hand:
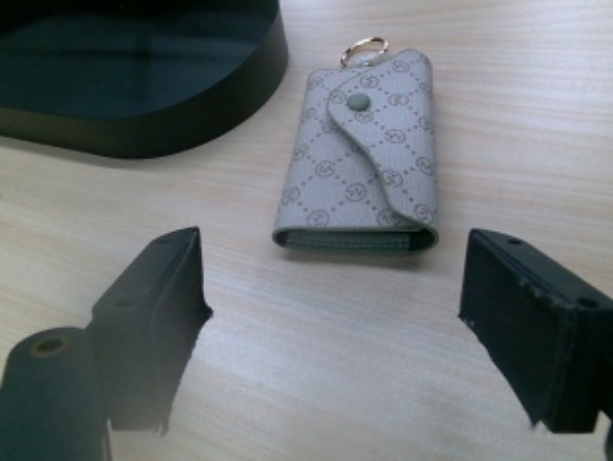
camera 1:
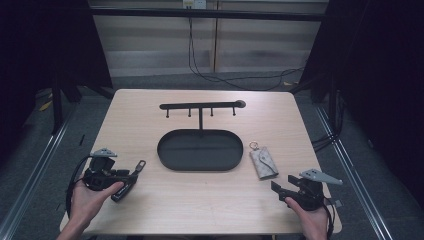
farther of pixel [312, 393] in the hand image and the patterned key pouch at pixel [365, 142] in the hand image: The patterned key pouch at pixel [365, 142] in the hand image
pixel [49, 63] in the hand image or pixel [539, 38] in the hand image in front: Pixel [539, 38] in the hand image
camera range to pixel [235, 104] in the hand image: 9 inches
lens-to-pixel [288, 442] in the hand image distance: 6 inches
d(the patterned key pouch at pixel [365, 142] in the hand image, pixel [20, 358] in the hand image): 6 inches
